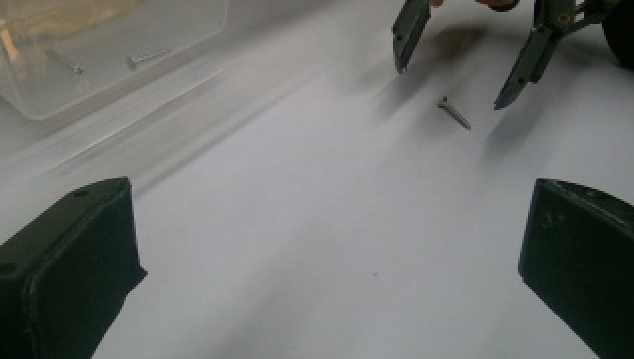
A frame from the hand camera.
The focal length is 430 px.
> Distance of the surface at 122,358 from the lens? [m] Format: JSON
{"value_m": 0.138}
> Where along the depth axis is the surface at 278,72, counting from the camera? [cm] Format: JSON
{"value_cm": 25.8}
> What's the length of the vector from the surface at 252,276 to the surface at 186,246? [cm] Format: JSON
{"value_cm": 2.9}
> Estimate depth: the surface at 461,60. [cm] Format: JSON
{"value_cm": 31.0}
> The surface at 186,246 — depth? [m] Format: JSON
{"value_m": 0.171}
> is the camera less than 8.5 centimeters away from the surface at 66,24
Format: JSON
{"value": false}
